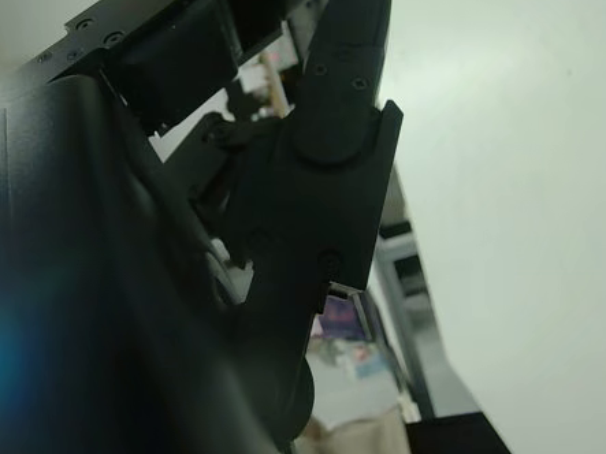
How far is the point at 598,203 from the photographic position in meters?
0.26

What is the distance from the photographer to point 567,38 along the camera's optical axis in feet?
0.78

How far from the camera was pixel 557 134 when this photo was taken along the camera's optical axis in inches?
10.82

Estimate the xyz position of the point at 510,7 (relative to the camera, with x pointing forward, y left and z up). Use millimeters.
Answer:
(271, -133, 142)

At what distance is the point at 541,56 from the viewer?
0.863 ft

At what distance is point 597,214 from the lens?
0.881 ft

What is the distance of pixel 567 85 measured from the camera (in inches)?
9.95

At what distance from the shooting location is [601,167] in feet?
0.83

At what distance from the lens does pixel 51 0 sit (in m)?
1.31

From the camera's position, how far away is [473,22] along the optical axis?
0.31 metres
